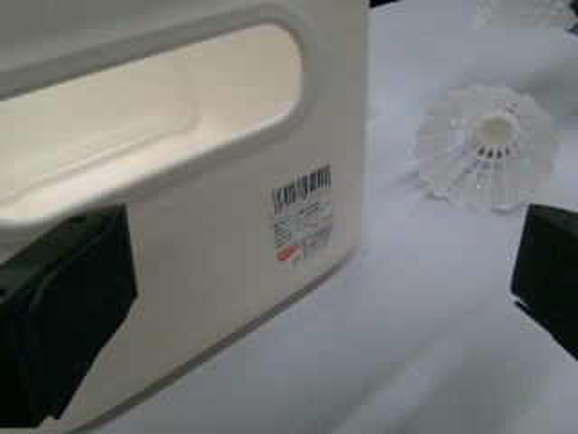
what depth is the white bin at (185, 181) at
(Unit: m) No need to be exact. Leave out the unit. 0.11
Who's farther from the camera here, the surface at (255, 192) or the surface at (300, 367)? surface at (300, 367)
Of the surface at (382, 91) and the surface at (15, 76), is the latter farther from the camera? Answer yes or no. no
For the log: distance between the white bin at (185, 181) and the surface at (15, 76)? (Unit: m) No need to be exact. Leave out the unit. 0.04
Looking at this photo, would you say the surface at (158, 366) is nearer to the camera than the surface at (537, 123)? Answer yes or no. yes
